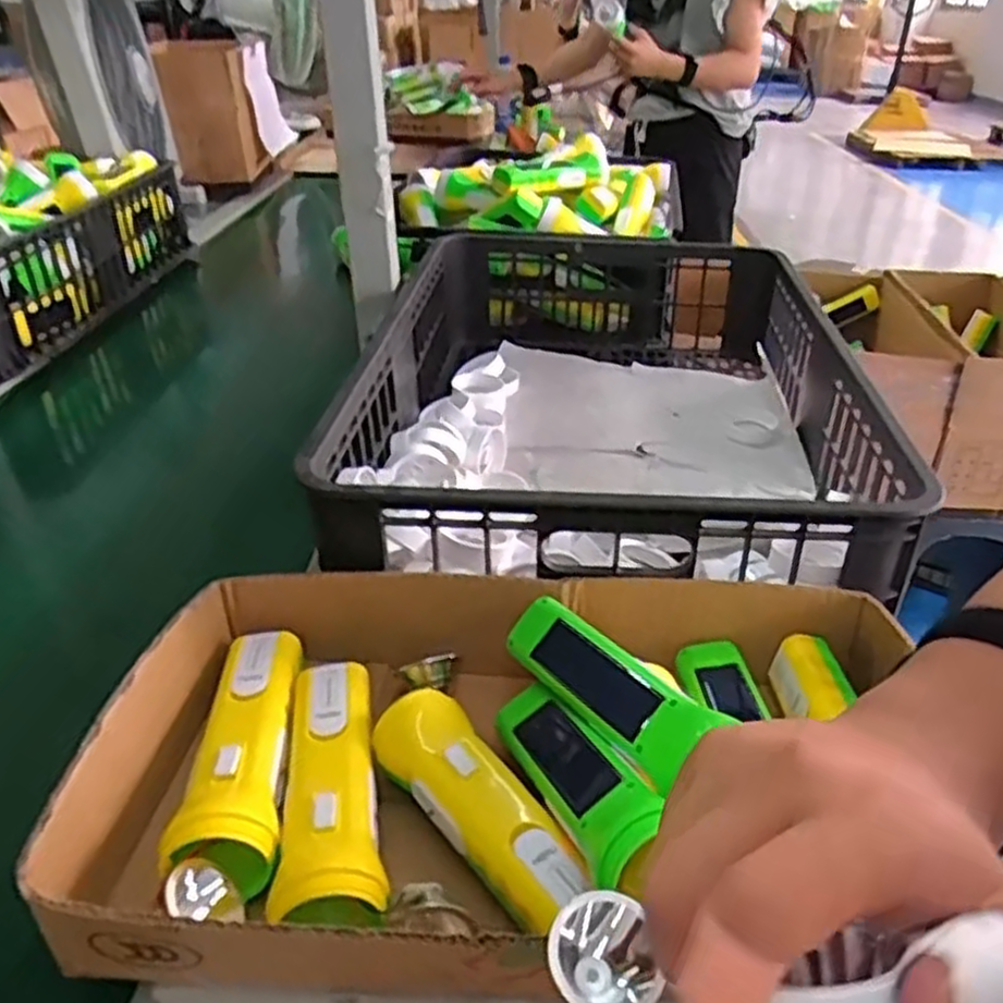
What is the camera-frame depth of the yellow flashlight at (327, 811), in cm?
43.7
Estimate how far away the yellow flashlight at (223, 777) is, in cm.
44.3
